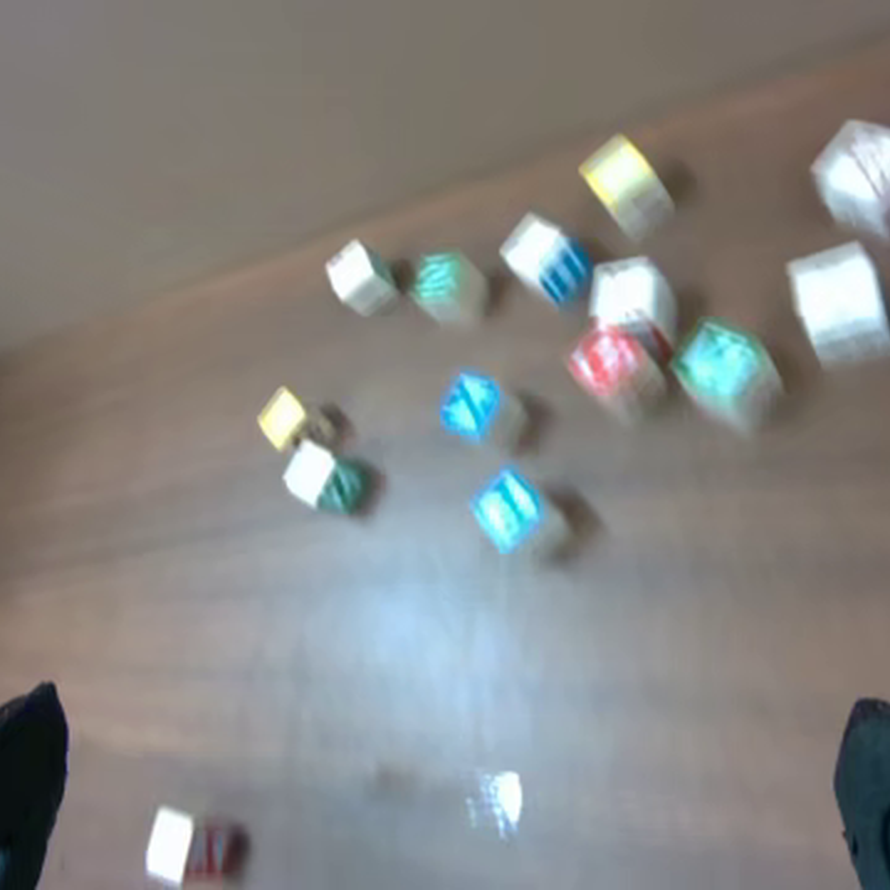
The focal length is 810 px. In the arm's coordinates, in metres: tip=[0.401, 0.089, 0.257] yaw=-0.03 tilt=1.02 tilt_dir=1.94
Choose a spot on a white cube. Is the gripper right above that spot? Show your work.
White cube: pixel (868, 171)
Going straight down, the gripper lands at: (833, 819)
Error right in the picture ≈ 0.070 m
Error up in the picture ≈ 0.258 m
Picture right, in the arm's axes = (cos(yaw), sin(yaw)) = (cos(-0.03), sin(-0.03)) = (1.000, -0.030)
Picture up, in the arm's axes = (-sin(yaw), cos(yaw)) = (0.030, 1.000)
Move = error right · picture right + error up · picture up = 0.070 · (1.000, -0.030) + 0.258 · (0.030, 1.000) = (0.078, 0.256) m
New position = tip + move = (0.401, 0.089) + (0.078, 0.256) = (0.479, 0.345) m
Distance to move = √(0.078² + 0.256²) = 0.268 m
Lined up (within 0.02 m)? 0.268 ≥ 0.02, so no
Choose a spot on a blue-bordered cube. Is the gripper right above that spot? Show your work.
Blue-bordered cube: pixel (545, 258)
Going straight down, the gripper lands at: (833, 819)
Error right in the picture ≈ -0.088 m
Error up in the picture ≈ 0.277 m
Picture right, in the arm's axes = (cos(yaw), sin(yaw)) = (cos(-0.03), sin(-0.03)) = (1.000, -0.030)
Picture up, in the arm's axes = (-sin(yaw), cos(yaw)) = (0.030, 1.000)
Move = error right · picture right + error up · picture up = -0.088 · (1.000, -0.030) + 0.277 · (0.030, 1.000) = (-0.080, 0.280) m
New position = tip + move = (0.401, 0.089) + (-0.080, 0.280) = (0.321, 0.369) m
Distance to move = √((-0.080)² + 0.280²) = 0.291 m
Lined up (within 0.02 m)? 0.291 ≥ 0.02, so no
